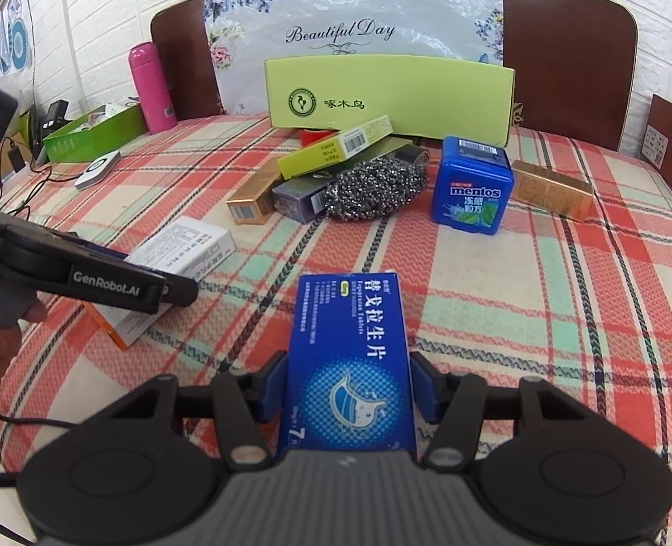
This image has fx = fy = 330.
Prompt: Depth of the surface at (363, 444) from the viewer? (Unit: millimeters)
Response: Depth: 106 millimeters.

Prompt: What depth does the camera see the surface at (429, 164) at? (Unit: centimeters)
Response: Maybe 31.8 centimeters.

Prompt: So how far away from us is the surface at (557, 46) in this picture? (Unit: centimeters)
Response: About 30.7 centimeters from the camera.

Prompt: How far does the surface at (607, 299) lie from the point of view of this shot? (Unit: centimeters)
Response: About 17.7 centimeters.

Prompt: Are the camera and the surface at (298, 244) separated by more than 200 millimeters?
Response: Yes

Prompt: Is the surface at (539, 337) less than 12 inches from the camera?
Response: Yes

